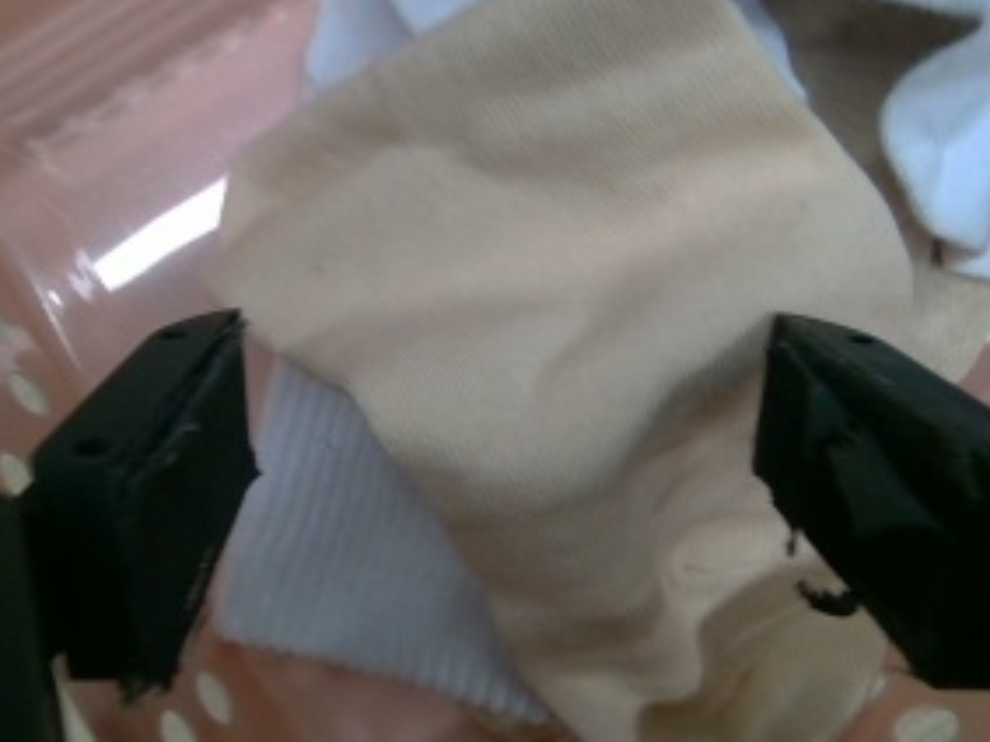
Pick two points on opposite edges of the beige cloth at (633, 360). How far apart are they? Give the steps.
True size ≈ 12.8 cm
Opposite edges: (406, 50), (869, 683)
Apparent size = √((869 - 406)² + (683 - 50)²) = 784 px
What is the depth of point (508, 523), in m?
0.096
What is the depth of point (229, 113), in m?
0.160
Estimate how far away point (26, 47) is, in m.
0.157
